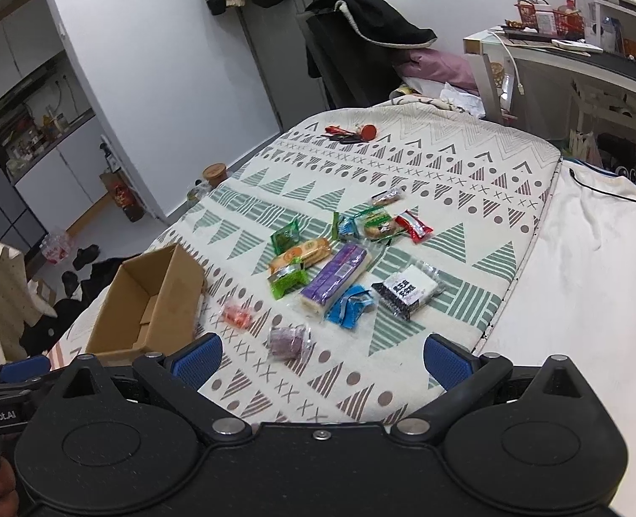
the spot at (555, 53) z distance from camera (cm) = 38
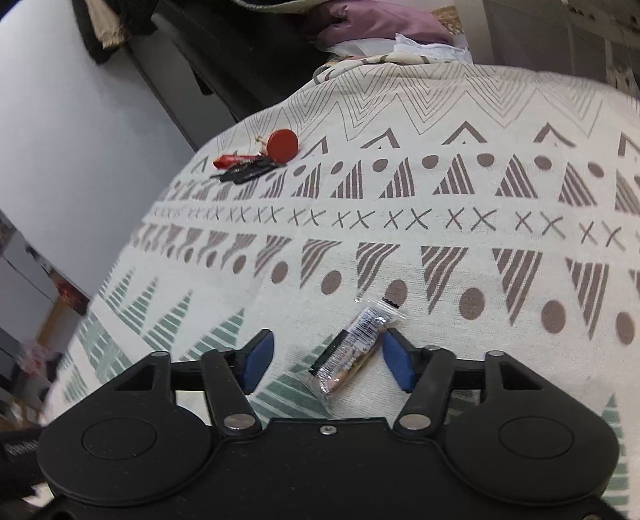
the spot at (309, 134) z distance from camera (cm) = 35
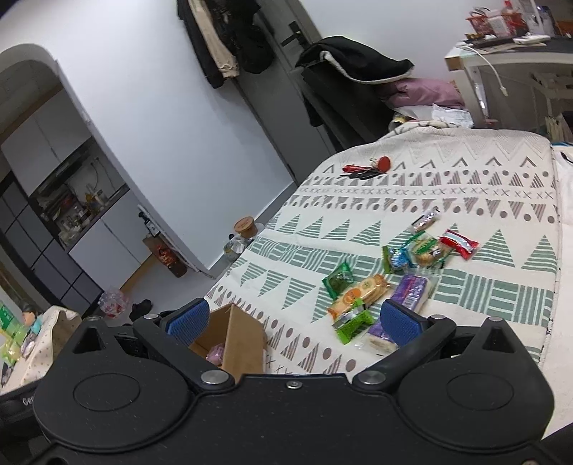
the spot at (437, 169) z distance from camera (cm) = 54
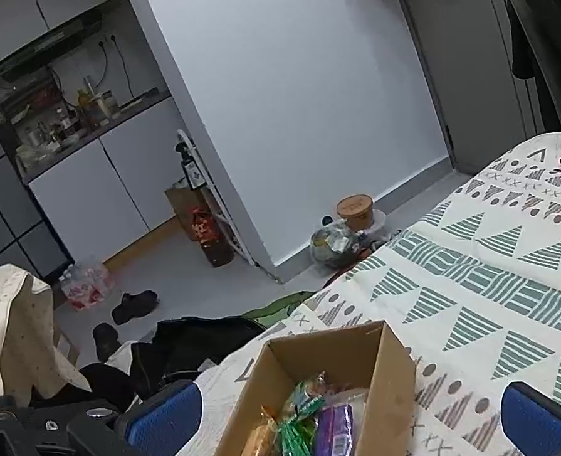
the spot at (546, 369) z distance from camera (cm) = 41
